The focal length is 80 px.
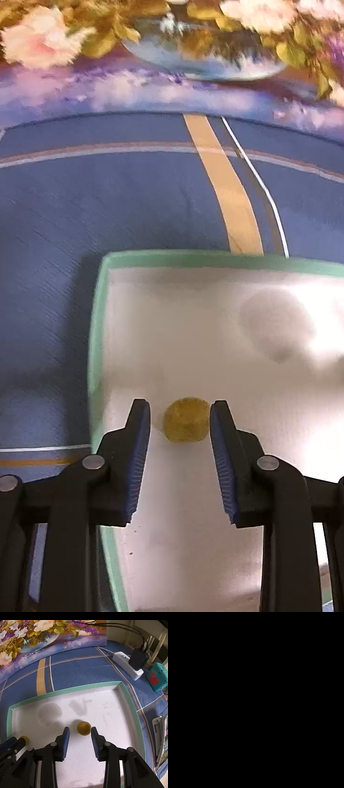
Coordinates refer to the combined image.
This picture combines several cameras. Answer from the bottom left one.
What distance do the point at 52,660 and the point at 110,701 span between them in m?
0.23

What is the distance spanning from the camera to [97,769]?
116 mm

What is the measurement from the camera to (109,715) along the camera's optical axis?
0.16 metres

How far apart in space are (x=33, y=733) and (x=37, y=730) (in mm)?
11

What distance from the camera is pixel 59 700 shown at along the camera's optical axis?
0.566 feet

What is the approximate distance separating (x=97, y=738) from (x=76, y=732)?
69 mm

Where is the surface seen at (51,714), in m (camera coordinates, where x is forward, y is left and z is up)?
(0.160, 0.070, -0.022)

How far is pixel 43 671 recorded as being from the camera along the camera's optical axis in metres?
0.21

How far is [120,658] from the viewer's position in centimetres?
21.0

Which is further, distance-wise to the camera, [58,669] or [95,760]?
[58,669]

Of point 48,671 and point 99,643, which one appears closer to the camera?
point 48,671

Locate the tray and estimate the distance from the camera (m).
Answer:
(66,692), 0.160 m

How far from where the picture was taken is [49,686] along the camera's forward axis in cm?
18.2

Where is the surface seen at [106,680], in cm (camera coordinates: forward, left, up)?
(19.6, -5.9, 6.1)

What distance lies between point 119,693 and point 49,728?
0.18 meters

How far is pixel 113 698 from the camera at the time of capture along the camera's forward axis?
177 mm

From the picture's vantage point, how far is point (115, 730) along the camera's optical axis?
149 millimetres

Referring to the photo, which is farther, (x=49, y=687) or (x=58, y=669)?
(x=58, y=669)
